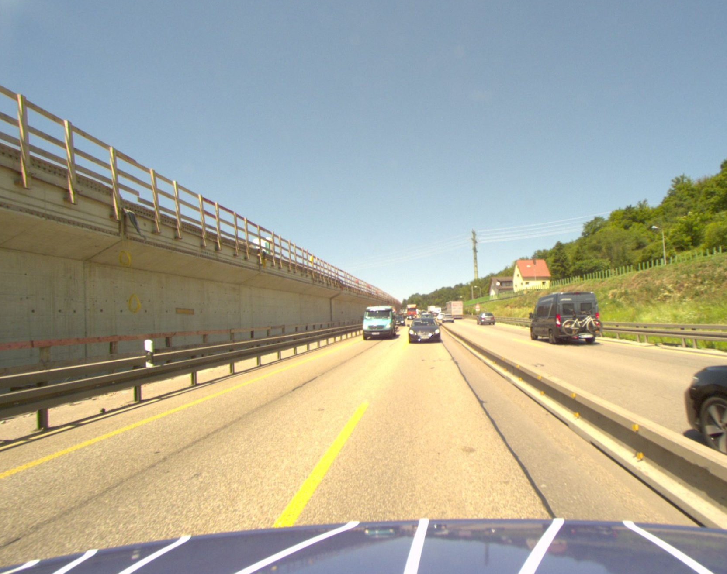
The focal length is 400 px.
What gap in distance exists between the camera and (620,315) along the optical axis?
33.6 metres

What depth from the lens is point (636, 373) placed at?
29.9 ft

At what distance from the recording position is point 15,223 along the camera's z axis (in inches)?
393

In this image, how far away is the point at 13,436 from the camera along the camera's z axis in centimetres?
704

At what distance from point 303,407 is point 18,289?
26.3 ft

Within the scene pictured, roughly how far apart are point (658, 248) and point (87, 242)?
68295 millimetres

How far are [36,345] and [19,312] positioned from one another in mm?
893

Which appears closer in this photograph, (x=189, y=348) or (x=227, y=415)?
(x=227, y=415)

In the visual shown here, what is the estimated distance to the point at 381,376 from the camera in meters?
11.1

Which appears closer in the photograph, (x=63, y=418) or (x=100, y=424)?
(x=100, y=424)

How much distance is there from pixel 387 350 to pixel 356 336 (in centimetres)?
1418

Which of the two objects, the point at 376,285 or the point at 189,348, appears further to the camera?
the point at 376,285

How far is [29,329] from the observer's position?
11.1 metres

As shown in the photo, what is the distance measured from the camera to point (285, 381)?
11133 millimetres

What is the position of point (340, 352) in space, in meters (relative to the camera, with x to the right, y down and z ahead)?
(-0.91, 3.19, 19.29)

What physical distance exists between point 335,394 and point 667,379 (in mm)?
7677

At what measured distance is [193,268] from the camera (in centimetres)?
1686

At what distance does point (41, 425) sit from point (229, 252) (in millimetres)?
12753

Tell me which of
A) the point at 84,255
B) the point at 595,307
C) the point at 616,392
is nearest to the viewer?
the point at 616,392

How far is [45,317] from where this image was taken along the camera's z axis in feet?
37.8

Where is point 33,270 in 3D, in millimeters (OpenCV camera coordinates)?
(-8007, -311, 11401)

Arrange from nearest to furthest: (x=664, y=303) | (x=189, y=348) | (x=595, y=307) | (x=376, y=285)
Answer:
(x=189, y=348) < (x=595, y=307) < (x=664, y=303) < (x=376, y=285)

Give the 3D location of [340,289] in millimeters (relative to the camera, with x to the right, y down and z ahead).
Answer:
(-1868, 408, 40876)
